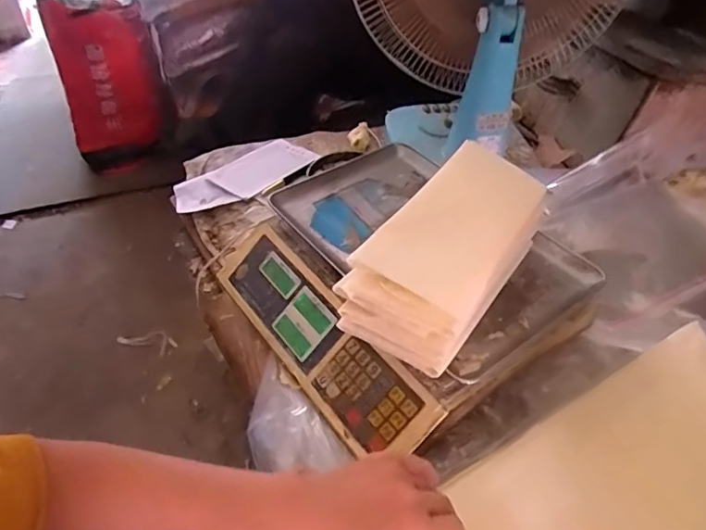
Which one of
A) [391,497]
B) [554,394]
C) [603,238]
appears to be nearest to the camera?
[391,497]

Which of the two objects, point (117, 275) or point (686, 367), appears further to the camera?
point (117, 275)

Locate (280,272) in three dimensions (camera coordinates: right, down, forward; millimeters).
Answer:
(-88, 10, 631)

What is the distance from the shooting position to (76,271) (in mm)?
1337

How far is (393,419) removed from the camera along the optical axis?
0.507m

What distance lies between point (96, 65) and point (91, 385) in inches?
35.17

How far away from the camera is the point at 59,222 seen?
148.2 centimetres

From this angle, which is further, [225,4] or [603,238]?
[225,4]

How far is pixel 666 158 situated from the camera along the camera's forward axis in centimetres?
87.0

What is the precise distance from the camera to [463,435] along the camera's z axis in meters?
0.550

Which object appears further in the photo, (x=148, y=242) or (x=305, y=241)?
(x=148, y=242)

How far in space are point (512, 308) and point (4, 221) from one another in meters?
1.478

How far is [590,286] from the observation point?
1.879 ft

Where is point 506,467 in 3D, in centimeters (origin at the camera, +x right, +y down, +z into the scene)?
(13.6, 18.0, 46.8)

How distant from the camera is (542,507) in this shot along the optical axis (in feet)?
1.506

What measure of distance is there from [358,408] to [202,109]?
1.252m

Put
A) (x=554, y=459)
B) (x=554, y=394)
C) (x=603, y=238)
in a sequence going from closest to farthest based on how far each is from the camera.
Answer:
(x=554, y=459) < (x=554, y=394) < (x=603, y=238)

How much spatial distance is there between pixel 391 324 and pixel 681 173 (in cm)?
67.8

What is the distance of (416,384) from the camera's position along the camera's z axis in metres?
0.507

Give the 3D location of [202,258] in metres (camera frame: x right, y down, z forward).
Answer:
(-0.231, -0.010, 0.788)

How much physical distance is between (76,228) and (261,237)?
105.4cm

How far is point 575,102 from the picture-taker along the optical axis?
3.026 feet

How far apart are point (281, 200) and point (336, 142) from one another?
13.77 inches
